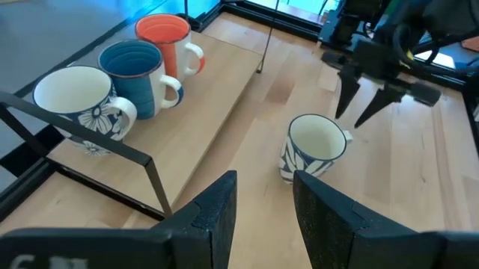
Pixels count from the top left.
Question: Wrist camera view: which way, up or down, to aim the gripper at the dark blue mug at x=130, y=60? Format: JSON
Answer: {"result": "up"}

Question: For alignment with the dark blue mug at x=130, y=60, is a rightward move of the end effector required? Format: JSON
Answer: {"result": false}

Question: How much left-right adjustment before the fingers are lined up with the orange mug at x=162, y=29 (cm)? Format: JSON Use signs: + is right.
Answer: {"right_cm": -14.9}

